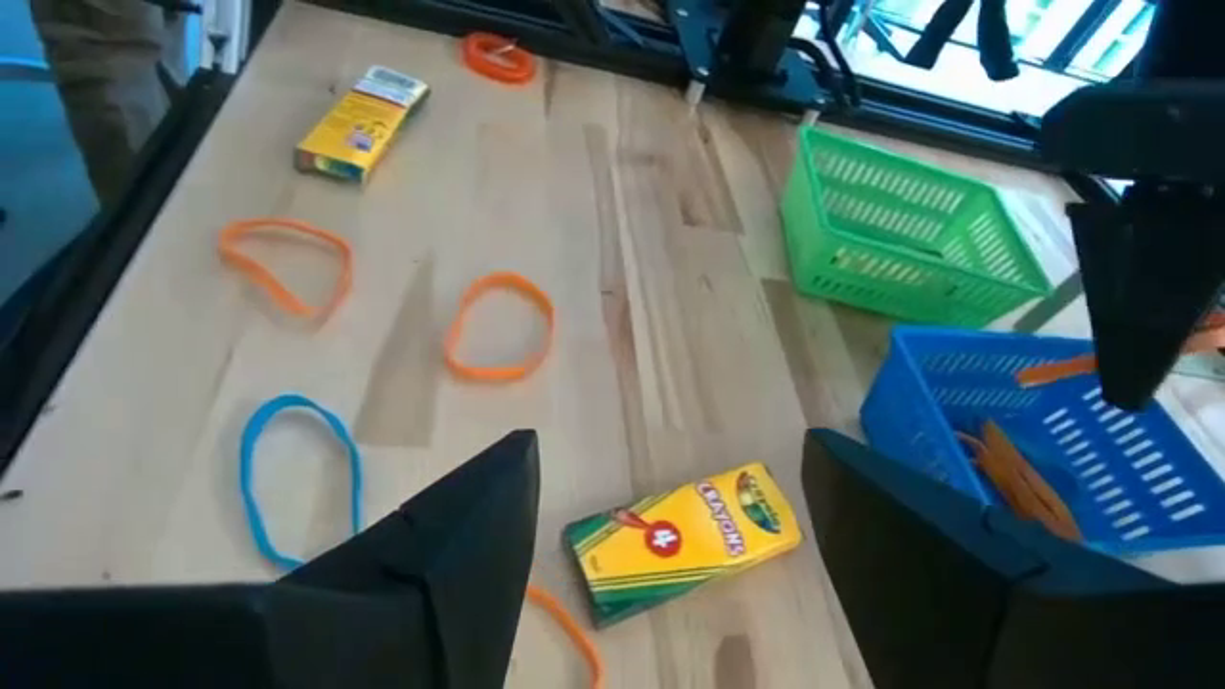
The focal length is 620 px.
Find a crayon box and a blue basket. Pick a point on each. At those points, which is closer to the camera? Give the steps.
Crayon box: pixel (699, 533), depth ~ 24.7 cm
Blue basket: pixel (1130, 475), depth ~ 31.8 cm
Comparison: 24.7 < 31.8
Answer: crayon box
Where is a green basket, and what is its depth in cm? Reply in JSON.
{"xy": [894, 268], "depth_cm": 36.0}
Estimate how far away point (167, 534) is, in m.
0.205
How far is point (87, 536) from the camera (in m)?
0.198
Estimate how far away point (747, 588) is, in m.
0.250
